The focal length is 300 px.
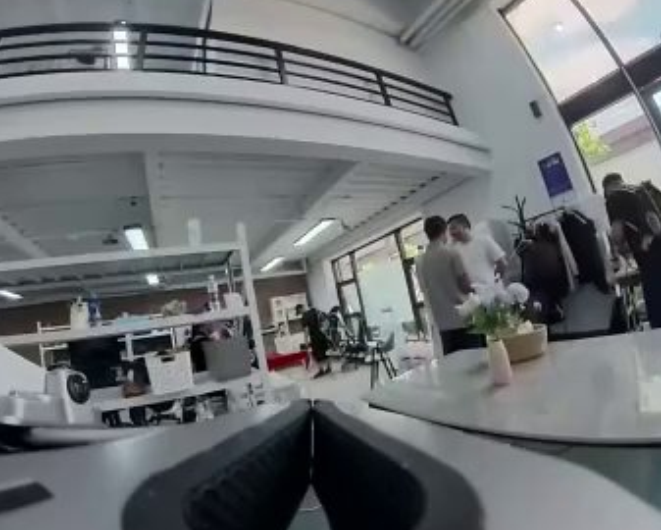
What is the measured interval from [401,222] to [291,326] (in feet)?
9.010

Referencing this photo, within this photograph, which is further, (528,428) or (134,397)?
(134,397)

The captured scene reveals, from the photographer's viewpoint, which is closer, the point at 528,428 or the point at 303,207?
the point at 528,428

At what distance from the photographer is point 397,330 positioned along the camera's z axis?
5.478 meters

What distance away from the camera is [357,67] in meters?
3.111

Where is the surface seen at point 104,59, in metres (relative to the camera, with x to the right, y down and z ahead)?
(-1.979, -1.822, 1.866)

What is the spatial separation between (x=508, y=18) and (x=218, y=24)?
12.900 ft

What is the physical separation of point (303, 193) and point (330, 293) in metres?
2.319

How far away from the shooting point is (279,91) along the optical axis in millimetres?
2162

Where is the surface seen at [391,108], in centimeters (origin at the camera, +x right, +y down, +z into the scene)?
(62.7, -156.2, 274.3)

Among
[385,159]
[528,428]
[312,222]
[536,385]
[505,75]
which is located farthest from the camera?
[312,222]

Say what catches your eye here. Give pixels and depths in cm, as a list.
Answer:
- flowers [499, 309]: 78.2 cm
- vase [499, 364]: 76.9 cm

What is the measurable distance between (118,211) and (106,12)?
314.3cm

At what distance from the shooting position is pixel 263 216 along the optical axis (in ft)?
14.479

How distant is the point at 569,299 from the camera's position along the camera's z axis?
2.946 m

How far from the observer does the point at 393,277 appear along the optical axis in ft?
18.010

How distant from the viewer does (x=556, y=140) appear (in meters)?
2.855

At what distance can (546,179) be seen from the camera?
303.4 cm
